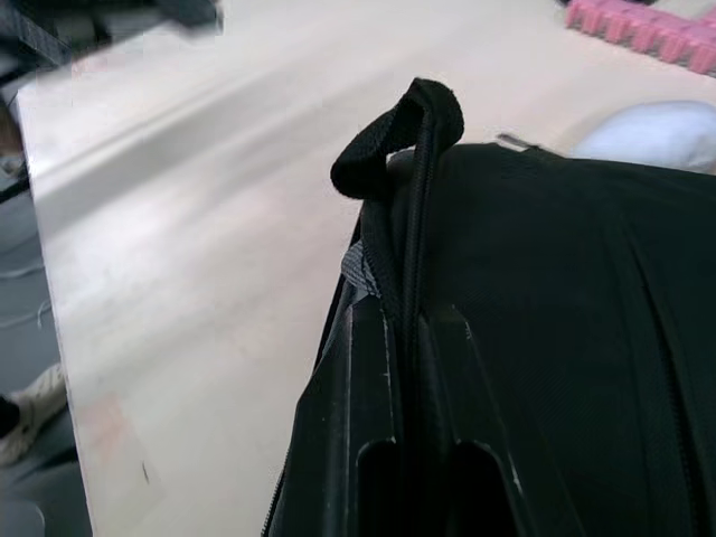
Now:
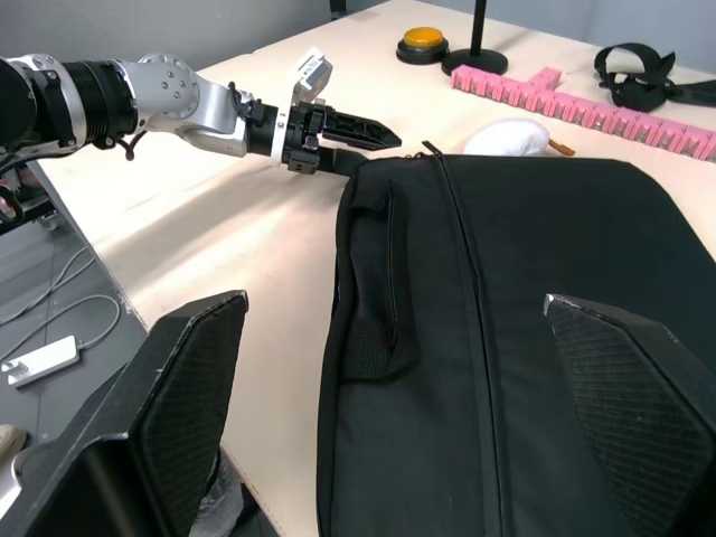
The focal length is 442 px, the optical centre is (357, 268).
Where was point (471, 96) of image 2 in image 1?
[596, 42]
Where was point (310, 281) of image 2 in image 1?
[294, 387]
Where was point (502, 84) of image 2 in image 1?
[654, 24]
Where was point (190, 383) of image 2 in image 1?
on the gripper
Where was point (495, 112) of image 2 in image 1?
[634, 74]
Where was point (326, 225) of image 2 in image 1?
[336, 275]
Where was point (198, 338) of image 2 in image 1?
on the gripper
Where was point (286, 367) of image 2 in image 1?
out of view
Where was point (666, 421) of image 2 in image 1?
on the gripper
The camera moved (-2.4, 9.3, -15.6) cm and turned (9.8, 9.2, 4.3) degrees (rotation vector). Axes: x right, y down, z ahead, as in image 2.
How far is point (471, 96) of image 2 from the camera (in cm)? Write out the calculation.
Match in image 1: (596, 42)
Lens distortion: small
With the camera's turn undone = (596, 42) rotated by (-9.8, -9.2, -4.3) degrees = (486, 129)
Parallax in y = 129 - 96 = 33 px
Pixels from centre = 129 - 268 = -139 px
Depth = (focal length * move down - pixels from centre * move ahead) / parallax = (442 * 9.3 - (-139) * (-15.6)) / 33 = (4110.6 - 2168.4) / 33 = 1942.2 / 33 = 58.9 cm
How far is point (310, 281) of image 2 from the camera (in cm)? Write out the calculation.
Match in image 1: (294, 387)
Lens distortion: small
With the camera's turn undone = (294, 387) rotated by (-9.8, -9.2, -4.3) degrees = (226, 487)
Parallax in y = 487 - 281 = 206 px
Pixels from centre = 487 - 268 = 219 px
Depth = (focal length * move down - pixels from centre * move ahead) / parallax = (442 * 9.3 - 219 * (-15.6)) / 206 = (4110.6 - (-3416.4)) / 206 = 7527 / 206 = 36.5 cm
